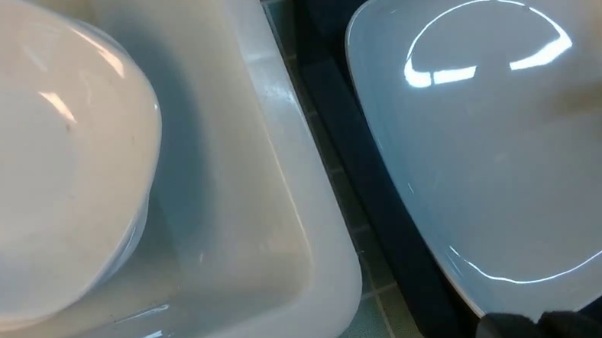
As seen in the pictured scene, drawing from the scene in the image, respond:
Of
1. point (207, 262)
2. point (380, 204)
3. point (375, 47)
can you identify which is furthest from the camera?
point (375, 47)

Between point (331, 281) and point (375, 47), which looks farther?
point (375, 47)

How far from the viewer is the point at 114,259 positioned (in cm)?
26.3

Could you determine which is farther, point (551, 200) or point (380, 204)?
point (551, 200)

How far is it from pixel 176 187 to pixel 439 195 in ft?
0.58

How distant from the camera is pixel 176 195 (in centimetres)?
36.6

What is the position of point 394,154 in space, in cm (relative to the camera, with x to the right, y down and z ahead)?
(5.9, -0.9, 44.0)

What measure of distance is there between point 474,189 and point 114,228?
0.27 meters

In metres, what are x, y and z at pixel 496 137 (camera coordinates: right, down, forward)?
(0.132, -0.021, 0.479)

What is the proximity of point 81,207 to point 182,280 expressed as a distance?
116 millimetres

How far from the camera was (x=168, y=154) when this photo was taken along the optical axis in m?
0.36

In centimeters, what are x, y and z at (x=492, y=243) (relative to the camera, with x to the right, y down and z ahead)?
(12.3, 4.9, 45.2)

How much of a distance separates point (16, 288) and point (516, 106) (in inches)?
14.23

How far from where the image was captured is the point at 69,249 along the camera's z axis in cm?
26.8

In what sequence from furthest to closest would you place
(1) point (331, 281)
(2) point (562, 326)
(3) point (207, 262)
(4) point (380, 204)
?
(4) point (380, 204) > (3) point (207, 262) > (1) point (331, 281) > (2) point (562, 326)

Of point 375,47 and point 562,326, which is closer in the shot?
point 562,326

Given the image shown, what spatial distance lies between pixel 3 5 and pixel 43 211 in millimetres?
84

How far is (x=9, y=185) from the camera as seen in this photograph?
0.900 ft

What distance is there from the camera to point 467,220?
452 mm

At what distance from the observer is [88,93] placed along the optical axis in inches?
11.20

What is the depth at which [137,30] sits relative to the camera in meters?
0.35

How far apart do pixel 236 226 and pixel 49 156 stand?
3.40 inches

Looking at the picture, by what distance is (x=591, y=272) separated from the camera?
18.56 inches
